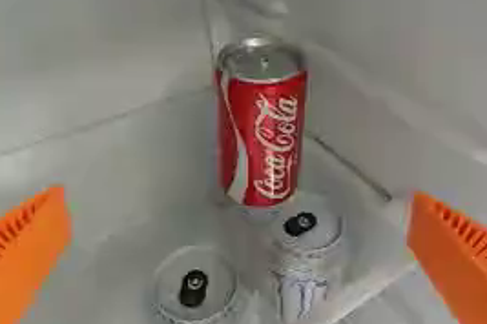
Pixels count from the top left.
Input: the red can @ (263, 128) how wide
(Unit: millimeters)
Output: About 53 millimeters, judging by the image.
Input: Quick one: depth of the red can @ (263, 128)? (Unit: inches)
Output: Its depth is about 10.3 inches.
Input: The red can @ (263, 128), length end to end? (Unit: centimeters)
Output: It's about 11.2 centimeters long.
